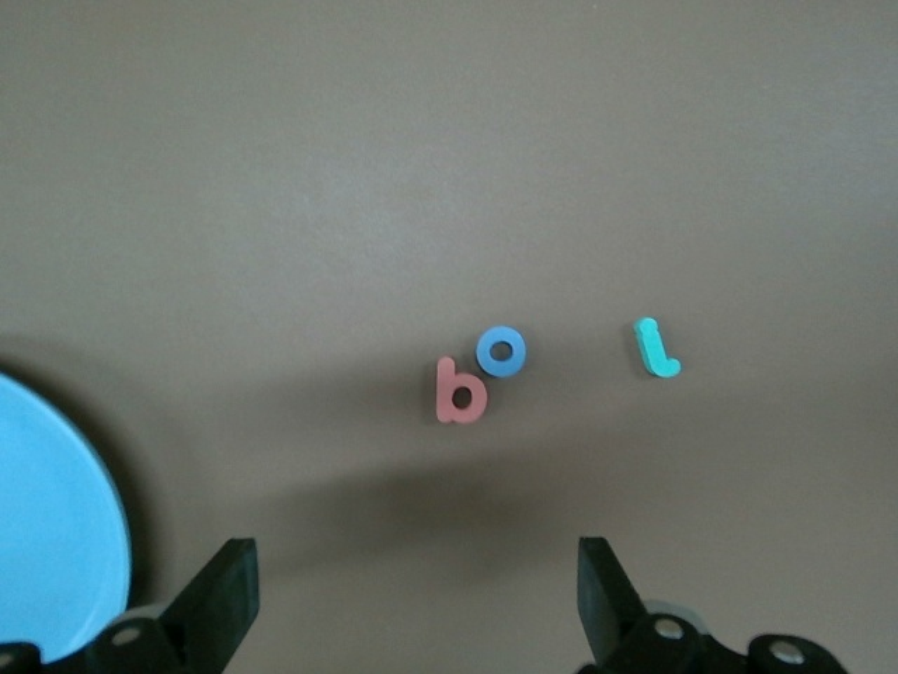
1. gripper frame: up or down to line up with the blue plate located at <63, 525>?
The gripper should go down.
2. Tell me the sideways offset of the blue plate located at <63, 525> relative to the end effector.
18 cm left, approximately.
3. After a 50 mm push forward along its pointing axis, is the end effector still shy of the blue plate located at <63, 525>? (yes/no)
Yes.
